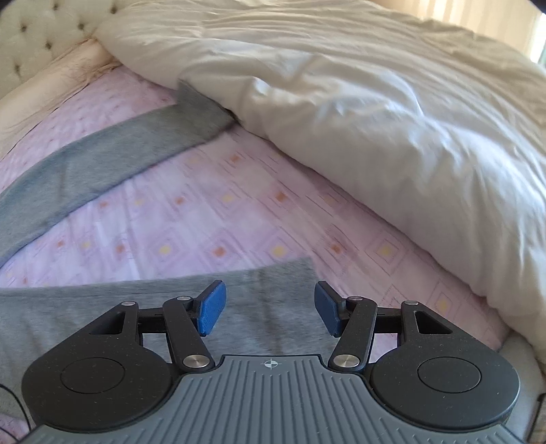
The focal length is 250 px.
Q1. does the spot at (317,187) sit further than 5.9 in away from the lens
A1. yes

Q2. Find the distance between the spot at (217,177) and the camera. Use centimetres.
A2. 27.7 cm

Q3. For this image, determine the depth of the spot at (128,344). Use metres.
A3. 0.059 m

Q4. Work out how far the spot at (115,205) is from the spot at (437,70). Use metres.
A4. 0.523 m

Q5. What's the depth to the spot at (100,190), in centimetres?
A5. 27.3 cm

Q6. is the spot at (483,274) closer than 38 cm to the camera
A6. yes

